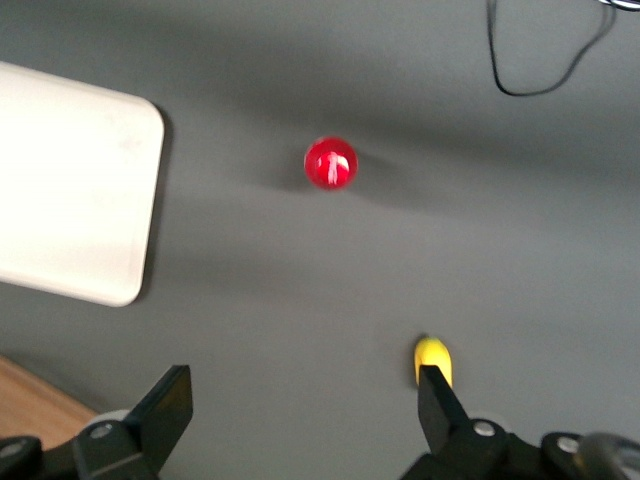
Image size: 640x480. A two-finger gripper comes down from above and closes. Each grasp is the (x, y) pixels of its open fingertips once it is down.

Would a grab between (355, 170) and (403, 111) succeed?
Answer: No

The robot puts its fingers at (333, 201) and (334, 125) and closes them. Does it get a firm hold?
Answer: Yes

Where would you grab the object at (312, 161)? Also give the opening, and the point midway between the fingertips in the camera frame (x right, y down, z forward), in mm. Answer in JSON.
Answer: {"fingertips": [[306, 190], [356, 136]], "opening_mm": 69, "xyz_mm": [6, -73, 368]}

